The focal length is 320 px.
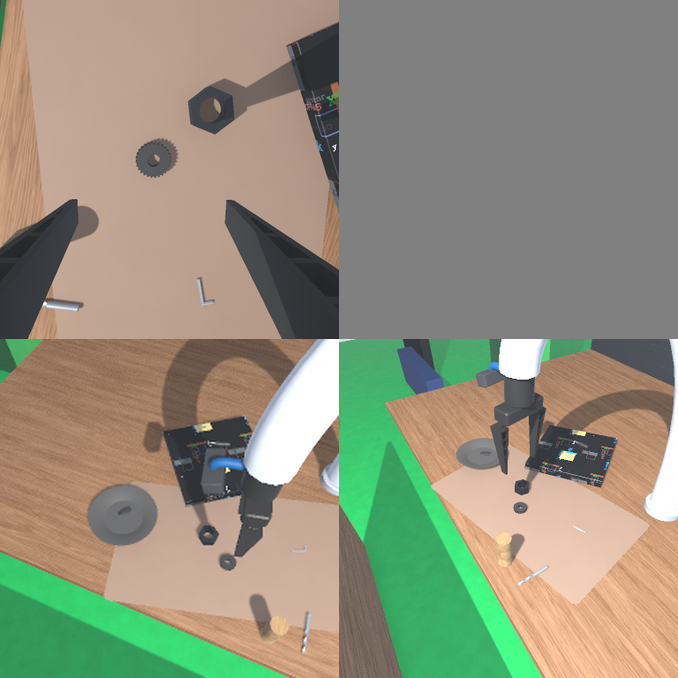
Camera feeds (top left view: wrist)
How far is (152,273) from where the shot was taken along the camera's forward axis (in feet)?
1.148

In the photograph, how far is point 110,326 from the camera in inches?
14.21

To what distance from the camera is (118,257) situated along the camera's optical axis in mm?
343

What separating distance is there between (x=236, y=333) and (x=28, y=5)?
0.409m

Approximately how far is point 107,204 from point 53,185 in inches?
2.33

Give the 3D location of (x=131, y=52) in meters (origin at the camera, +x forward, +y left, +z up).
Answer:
(0.297, 0.036, 0.110)

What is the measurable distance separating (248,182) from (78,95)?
19.3cm

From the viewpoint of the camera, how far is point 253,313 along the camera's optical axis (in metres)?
0.370

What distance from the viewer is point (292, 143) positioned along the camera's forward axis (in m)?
0.329

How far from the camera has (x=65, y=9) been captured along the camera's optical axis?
0.934ft

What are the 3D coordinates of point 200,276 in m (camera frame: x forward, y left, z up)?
(0.355, -0.034, -0.119)

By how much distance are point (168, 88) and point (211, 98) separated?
43 mm

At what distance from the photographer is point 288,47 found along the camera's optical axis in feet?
0.997

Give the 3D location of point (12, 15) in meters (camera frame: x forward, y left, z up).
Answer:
(0.282, 0.143, 0.141)

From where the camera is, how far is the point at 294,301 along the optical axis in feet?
0.318

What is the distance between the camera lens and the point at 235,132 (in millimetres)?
322

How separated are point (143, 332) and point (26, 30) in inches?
13.49

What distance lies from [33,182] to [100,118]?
0.095 meters
